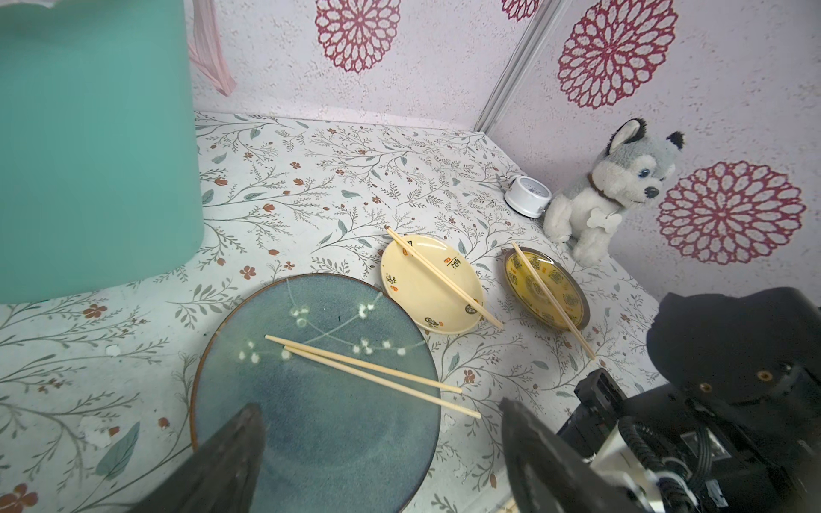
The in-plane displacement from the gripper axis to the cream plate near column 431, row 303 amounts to 5.3cm to the right and 13.4cm down.
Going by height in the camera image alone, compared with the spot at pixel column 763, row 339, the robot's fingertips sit lower.
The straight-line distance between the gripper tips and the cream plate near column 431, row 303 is 28.1cm.
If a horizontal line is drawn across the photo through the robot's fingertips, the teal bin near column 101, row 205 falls above it.
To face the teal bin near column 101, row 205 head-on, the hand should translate 20.7cm to the left and 2.4cm up.
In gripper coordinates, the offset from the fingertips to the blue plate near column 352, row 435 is 3.3cm to the left, 15.3cm down and 9.1cm forward.
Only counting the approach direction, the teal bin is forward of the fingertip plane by 13.6cm.
